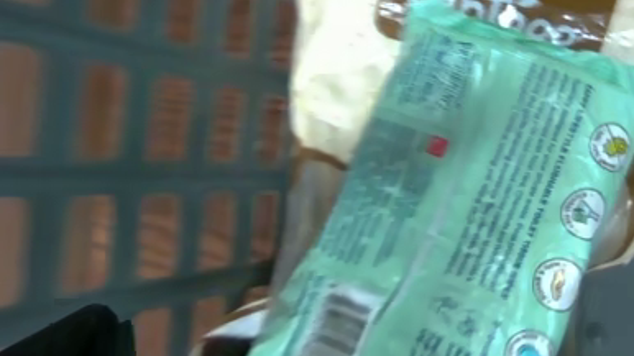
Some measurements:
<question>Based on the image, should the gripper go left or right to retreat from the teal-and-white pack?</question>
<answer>left</answer>
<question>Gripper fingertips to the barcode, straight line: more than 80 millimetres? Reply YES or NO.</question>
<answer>NO.</answer>
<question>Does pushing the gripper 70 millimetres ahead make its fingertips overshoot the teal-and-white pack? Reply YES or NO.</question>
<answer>YES.</answer>
